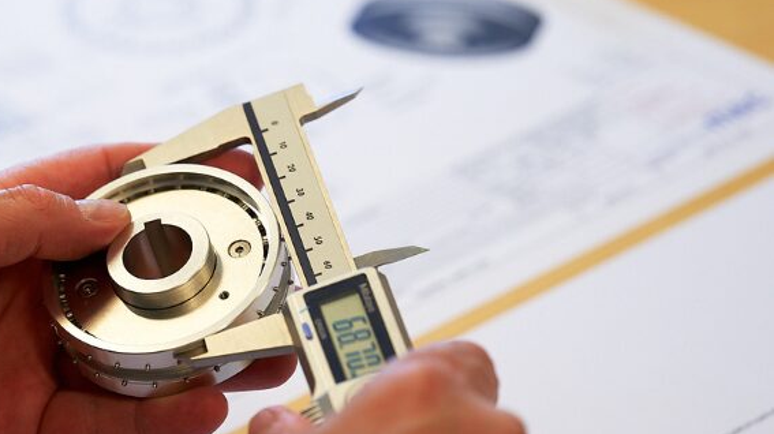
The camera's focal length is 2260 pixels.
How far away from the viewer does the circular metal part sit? 61.2 cm.
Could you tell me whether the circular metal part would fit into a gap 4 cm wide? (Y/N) N.
